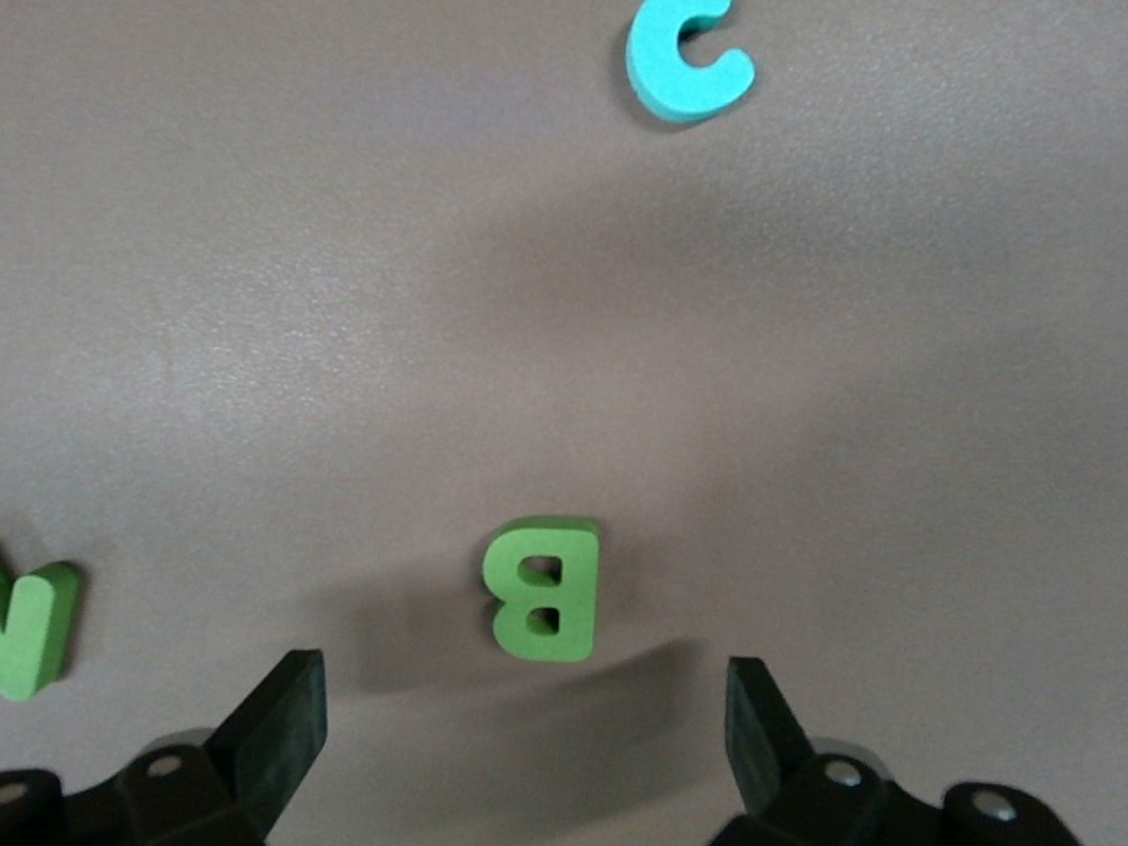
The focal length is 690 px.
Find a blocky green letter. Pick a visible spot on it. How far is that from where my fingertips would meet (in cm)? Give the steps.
Where the fingertips would meet: pixel (526, 688), depth ≈ 16.4 cm
Blocky green letter: pixel (547, 615), depth ≈ 15.7 cm
Forward = object depth - fingertip depth = 15.7 - 16.4 = -0.7 cm
Right of the fingertips ≈ 0.5 cm
Down from the fingertips ≈ -2.0 cm
Total distance = √(forward² + right² + down²) = √((-0.7)² + 0.5² + (-2.0)²) = 2.2 cm
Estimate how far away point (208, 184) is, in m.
0.141
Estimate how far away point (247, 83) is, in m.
0.137
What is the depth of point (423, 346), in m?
0.147
